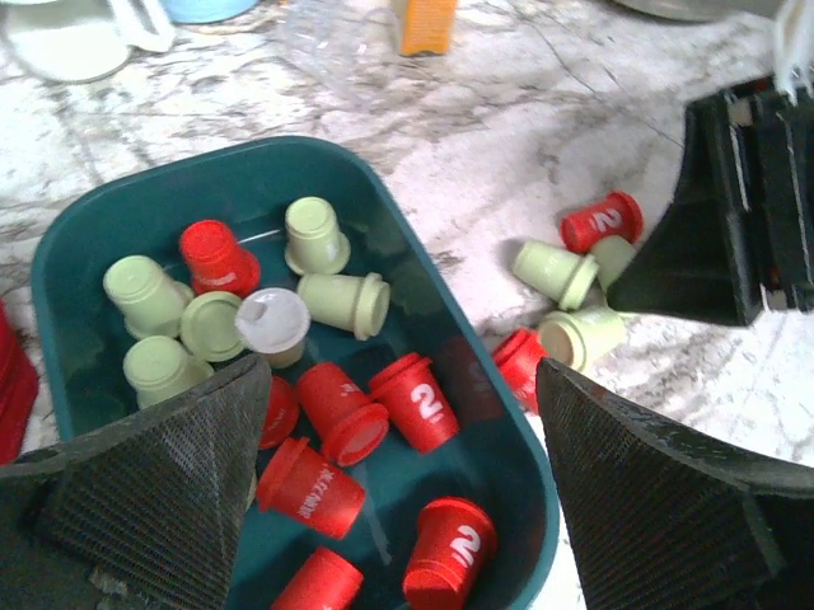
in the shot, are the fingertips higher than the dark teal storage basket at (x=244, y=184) no
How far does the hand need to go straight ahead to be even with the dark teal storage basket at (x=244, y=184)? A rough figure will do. 140 mm
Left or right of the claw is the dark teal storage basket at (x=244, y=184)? left
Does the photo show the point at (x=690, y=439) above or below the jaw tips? below
